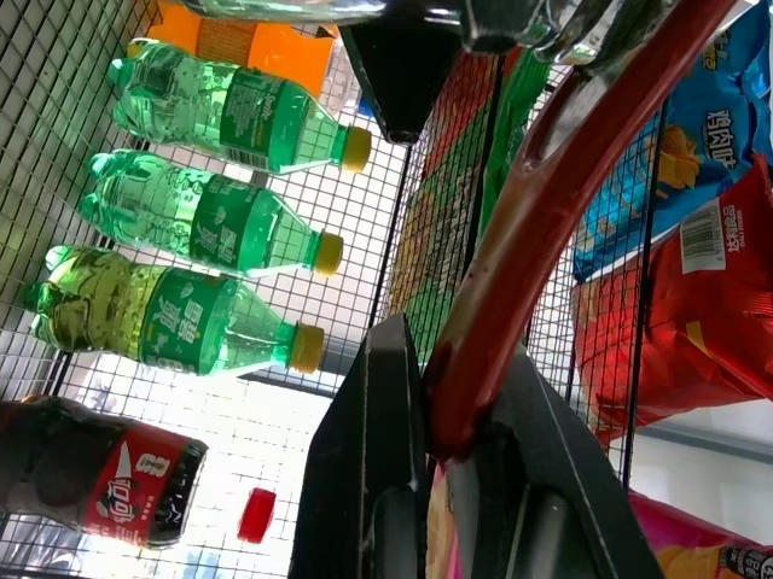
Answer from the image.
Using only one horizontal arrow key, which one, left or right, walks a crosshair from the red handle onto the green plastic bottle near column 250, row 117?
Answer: left
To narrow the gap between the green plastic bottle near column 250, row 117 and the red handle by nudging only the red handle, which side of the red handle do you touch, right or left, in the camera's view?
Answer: right
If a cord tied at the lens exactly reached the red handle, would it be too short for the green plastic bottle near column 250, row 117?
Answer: yes
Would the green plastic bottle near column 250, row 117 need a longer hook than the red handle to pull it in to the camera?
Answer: yes
